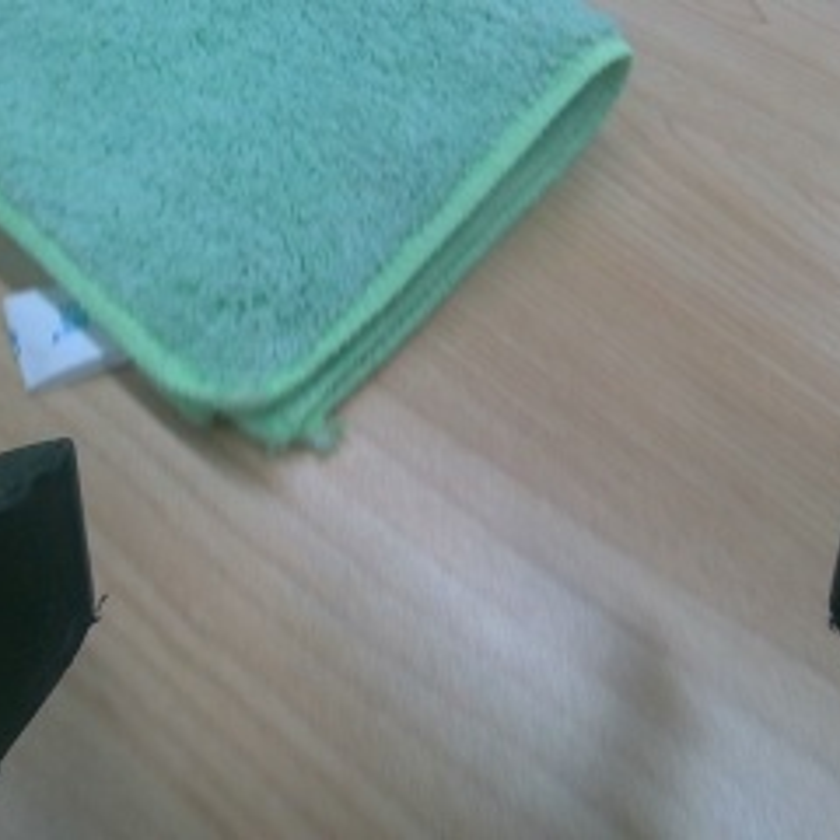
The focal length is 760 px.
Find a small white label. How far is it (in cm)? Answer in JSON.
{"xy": [64, 351], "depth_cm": 14.6}
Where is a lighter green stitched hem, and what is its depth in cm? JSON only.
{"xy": [281, 411], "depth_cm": 14.1}
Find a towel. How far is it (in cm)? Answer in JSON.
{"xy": [253, 166], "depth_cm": 15.4}
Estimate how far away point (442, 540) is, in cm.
13.6
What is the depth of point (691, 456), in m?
0.144
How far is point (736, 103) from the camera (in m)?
0.188
